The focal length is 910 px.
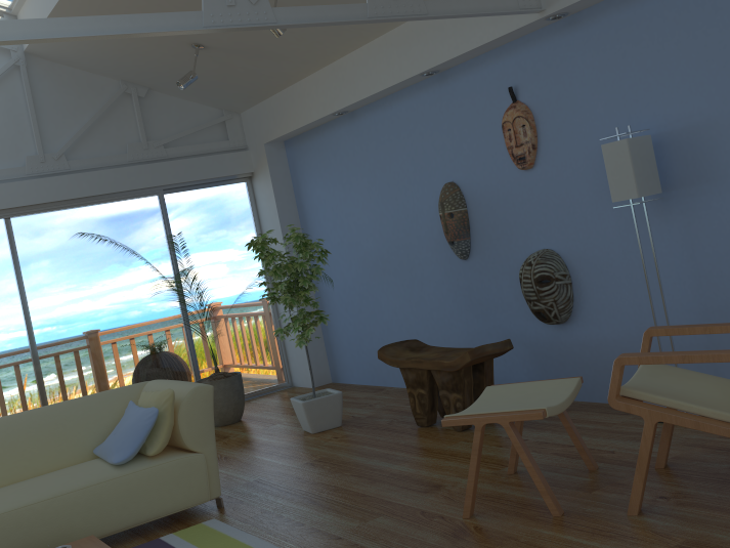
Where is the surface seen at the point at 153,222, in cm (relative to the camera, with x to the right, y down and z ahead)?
(-183, -44, 778)

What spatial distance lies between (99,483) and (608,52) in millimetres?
3395

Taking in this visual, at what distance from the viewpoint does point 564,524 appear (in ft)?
11.5

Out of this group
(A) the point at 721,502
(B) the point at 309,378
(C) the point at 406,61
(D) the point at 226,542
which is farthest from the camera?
(B) the point at 309,378

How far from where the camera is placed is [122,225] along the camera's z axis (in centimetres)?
764

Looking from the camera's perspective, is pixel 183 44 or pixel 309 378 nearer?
pixel 183 44

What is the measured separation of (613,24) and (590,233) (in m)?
1.16

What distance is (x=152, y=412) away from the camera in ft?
15.0

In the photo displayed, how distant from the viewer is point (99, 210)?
7.54 metres

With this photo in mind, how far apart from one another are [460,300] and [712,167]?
227 centimetres

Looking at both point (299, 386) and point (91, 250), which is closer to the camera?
point (91, 250)

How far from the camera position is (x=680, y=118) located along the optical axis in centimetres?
453

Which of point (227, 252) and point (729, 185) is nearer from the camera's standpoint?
point (729, 185)

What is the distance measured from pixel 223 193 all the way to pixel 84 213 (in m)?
1.29

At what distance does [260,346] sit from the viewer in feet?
27.2

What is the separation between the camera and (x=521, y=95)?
5.43 meters

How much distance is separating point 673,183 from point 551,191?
874 mm

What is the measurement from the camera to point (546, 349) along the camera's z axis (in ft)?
18.7

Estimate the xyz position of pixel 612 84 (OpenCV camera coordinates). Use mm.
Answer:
(1319, -1010, 4840)

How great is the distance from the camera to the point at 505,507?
152 inches

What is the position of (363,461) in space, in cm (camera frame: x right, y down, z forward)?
(-1, 104, 510)

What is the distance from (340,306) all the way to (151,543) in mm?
3712

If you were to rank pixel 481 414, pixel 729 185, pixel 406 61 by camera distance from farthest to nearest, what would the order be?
pixel 406 61 > pixel 729 185 > pixel 481 414
